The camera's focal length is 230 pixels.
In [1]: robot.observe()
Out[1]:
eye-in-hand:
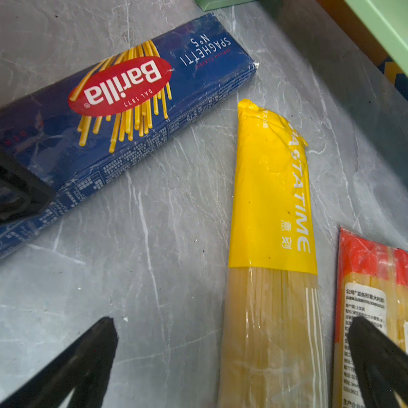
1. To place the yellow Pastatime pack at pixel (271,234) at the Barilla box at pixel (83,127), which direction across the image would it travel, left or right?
Left
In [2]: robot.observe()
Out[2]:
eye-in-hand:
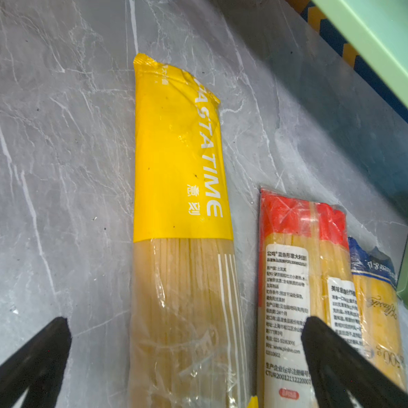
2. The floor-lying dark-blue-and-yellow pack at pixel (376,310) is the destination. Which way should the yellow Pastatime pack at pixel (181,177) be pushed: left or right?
Right
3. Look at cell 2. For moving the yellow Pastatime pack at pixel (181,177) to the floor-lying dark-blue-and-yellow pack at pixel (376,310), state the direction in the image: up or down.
Down
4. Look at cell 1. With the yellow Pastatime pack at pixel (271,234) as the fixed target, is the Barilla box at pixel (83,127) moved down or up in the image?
Down
